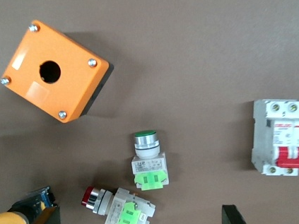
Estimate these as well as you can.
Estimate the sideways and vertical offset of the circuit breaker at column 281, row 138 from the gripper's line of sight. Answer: Right 12.6 cm / up 2.4 cm
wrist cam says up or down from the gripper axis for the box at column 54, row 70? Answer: Up
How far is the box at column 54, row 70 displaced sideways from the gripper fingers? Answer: Left 9.4 cm
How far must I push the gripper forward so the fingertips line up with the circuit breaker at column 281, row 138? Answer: Approximately 9.4 cm
